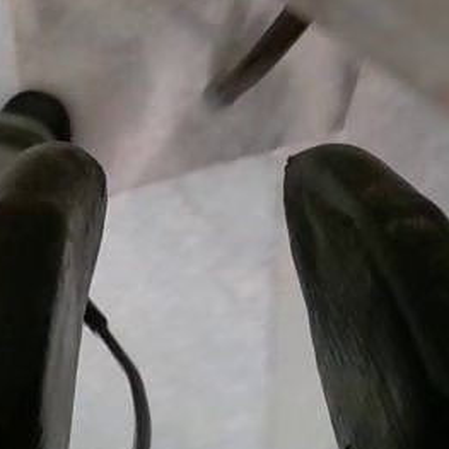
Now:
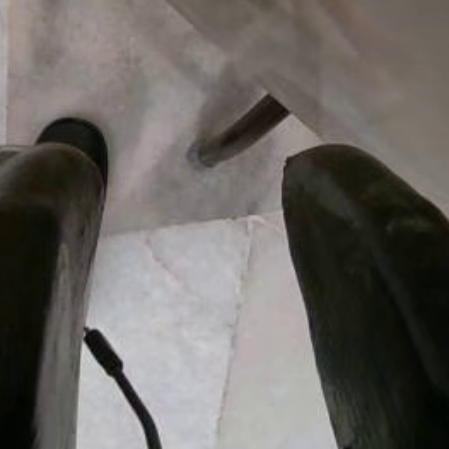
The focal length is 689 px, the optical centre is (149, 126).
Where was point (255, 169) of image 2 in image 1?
[274, 104]
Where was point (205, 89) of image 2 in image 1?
[214, 29]
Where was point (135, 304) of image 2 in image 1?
[171, 253]
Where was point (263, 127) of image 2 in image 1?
[280, 49]
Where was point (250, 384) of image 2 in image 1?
[294, 319]
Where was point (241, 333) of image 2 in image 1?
[279, 269]
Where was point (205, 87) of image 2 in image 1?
[214, 27]
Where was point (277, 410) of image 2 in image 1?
hidden
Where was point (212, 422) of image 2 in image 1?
[261, 360]
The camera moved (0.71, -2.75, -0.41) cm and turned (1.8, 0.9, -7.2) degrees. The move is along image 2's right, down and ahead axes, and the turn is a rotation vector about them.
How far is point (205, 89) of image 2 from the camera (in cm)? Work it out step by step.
Match in image 1: (214, 29)
Lens distortion: small
With the camera's turn undone = (214, 29) rotated by (-1.8, -0.9, 7.2) degrees = (213, 59)
Shift in y = 59 - 89 = -30 px
Pixels from centre = 59 - 126 = -67 px
Depth = (focal length · move down - pixels from centre · move ahead) / shift = (689 · (-2.75) - (-67) · (-0.41)) / (-30) = (-1894.75 - 27.47) / (-30) = -1922.22 / (-30) = 64.1 cm
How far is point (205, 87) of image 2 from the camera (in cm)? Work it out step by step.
Match in image 1: (214, 27)
Lens distortion: small
With the camera's turn undone = (214, 27) rotated by (-1.8, -0.9, 7.2) degrees = (213, 57)
Shift in y = 57 - 87 = -30 px
Pixels from centre = 57 - 126 = -69 px
Depth = (focal length · move down - pixels from centre · move ahead) / shift = (689 · (-2.75) - (-69) · (-0.41)) / (-30) = (-1894.75 - 28.29) / (-30) = -1923.04 / (-30) = 64.1 cm
